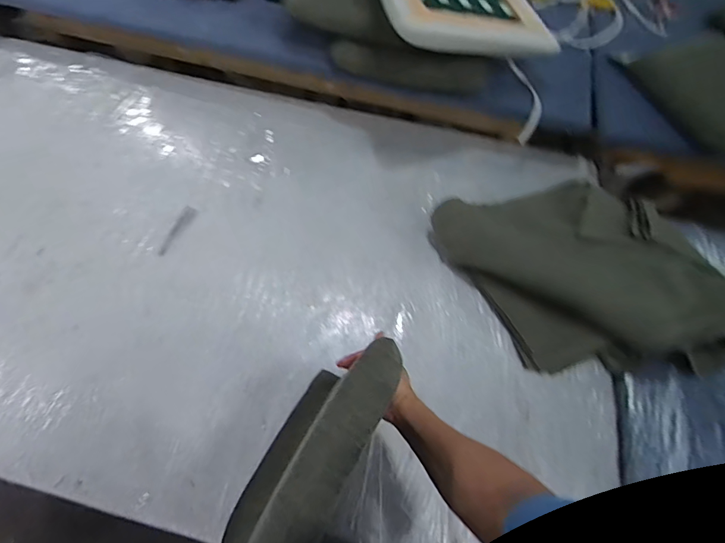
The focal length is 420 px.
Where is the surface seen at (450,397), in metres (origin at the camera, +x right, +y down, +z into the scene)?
(0.185, 0.268, 0.896)

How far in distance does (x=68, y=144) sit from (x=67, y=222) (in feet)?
0.93

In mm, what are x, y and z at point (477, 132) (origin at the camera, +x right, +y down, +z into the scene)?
(347, -424, 1288)

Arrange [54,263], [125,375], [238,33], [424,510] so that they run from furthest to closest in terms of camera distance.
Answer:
1. [238,33]
2. [54,263]
3. [125,375]
4. [424,510]

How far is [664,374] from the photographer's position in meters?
0.89

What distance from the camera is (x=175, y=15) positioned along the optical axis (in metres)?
1.38

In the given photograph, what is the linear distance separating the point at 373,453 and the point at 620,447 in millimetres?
503

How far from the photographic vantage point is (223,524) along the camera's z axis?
74.4 cm

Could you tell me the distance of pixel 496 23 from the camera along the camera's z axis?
114.0 centimetres

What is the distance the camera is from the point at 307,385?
2.829ft

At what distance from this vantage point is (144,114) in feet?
4.00

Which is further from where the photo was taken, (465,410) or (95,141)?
(95,141)

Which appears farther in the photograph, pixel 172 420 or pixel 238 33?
pixel 238 33

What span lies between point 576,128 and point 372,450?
1041mm

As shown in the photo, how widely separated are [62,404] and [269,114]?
90.3cm

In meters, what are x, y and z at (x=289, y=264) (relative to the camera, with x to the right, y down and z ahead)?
(-0.182, -0.017, 1.022)

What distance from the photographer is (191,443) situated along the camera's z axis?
0.80m

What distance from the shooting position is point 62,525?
1268 millimetres

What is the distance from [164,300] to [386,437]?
0.59 metres

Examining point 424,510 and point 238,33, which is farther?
point 238,33

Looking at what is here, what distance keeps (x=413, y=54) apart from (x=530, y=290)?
2.277 feet

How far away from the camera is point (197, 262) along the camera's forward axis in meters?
1.01

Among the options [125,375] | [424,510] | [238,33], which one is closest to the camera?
[424,510]
